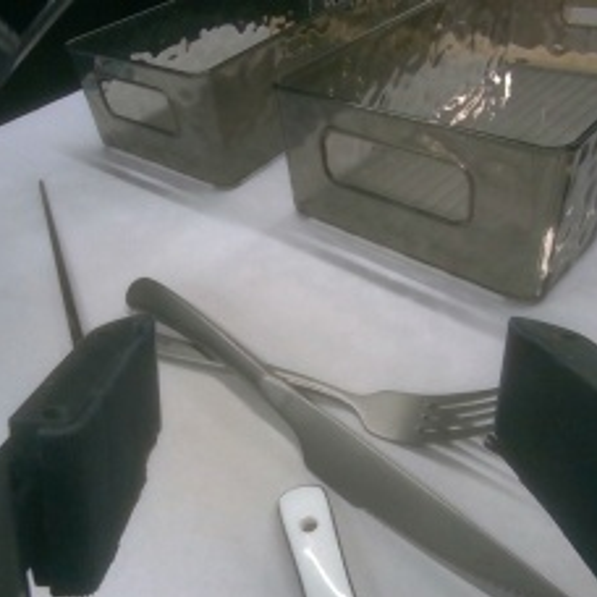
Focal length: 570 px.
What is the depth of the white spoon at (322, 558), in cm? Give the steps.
Physical size ≈ 1.5 cm
Opposite edges: (297, 567), (342, 553)
Size in pixels = √((342 - 297)² + (567 - 553)²) = 47 px
Depth = focal length · physical size / size in pixels = 570 · 1.5 / 47 = 18.2 cm
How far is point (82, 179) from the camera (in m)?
0.413
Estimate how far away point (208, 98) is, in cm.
32.8
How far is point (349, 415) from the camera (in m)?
0.228
